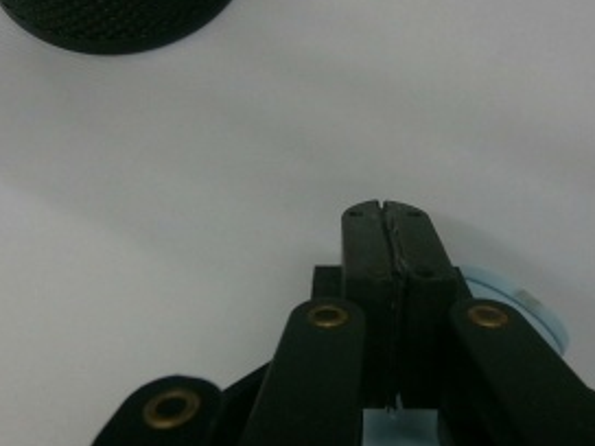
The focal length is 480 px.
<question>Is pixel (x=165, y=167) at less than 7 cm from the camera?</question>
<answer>no</answer>
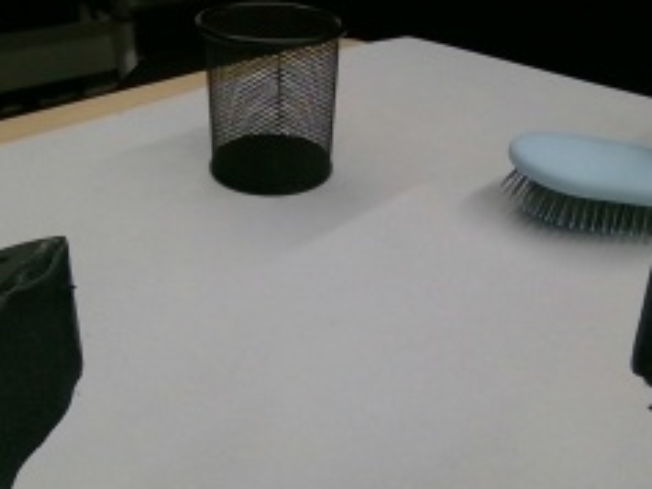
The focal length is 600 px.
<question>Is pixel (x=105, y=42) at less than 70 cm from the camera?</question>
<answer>no</answer>
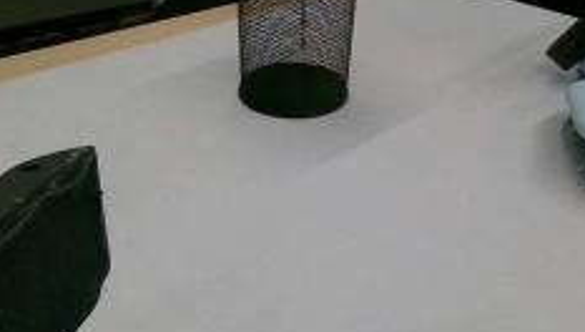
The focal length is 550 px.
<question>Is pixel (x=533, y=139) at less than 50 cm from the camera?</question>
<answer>yes</answer>
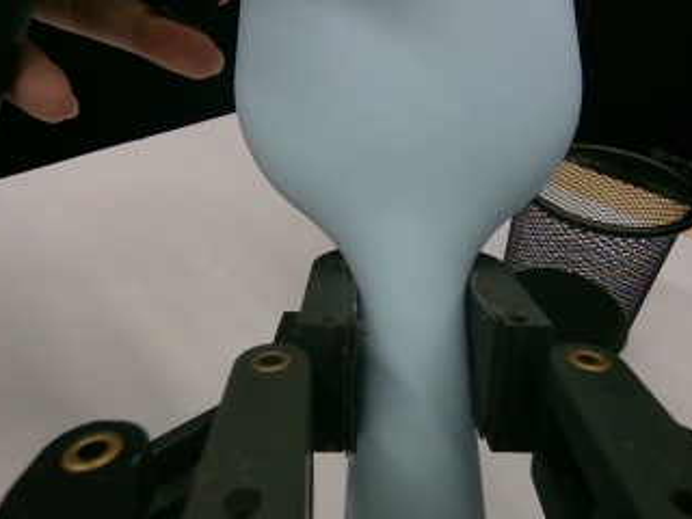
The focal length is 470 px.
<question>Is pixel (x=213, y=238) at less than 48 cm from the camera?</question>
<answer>yes</answer>
